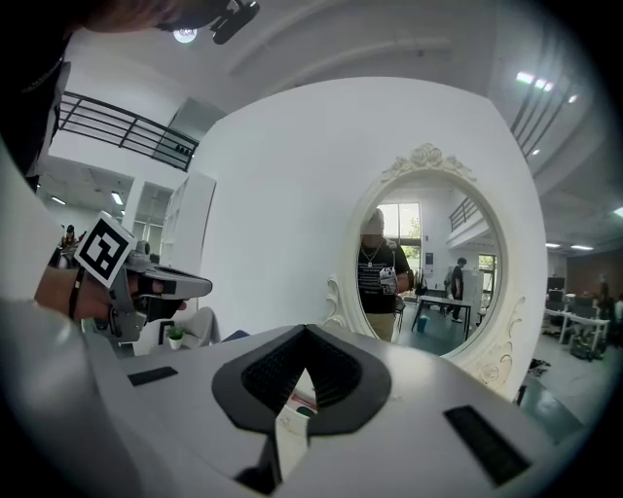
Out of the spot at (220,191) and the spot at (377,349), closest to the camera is the spot at (377,349).
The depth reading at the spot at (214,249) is 955 mm.
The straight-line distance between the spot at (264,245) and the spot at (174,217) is 1102 mm.
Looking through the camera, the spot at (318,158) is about 590 mm away.
